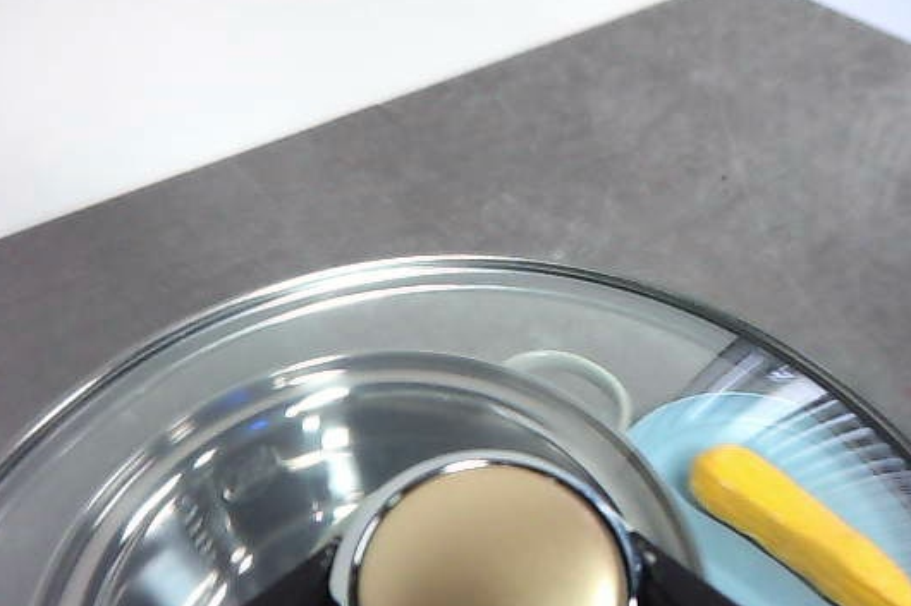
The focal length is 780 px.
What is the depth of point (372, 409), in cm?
18.7
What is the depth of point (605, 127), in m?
0.733
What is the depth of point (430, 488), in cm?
10.7
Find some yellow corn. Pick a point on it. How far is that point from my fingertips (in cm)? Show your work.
Where the fingertips would meet: pixel (486, 560), depth ≈ 13.3 cm
Yellow corn: pixel (736, 483), depth ≈ 43.6 cm
Forward = object depth − fingertip depth = 43.6 − 13.3 = 30.3 cm
Right of the fingertips ≈ 13.9 cm
Down from the fingertips ≈ 1.8 cm
Distance = √(forward² + right² + down²) = √(30.3² + 13.9² + 1.8²) = 33.4 cm
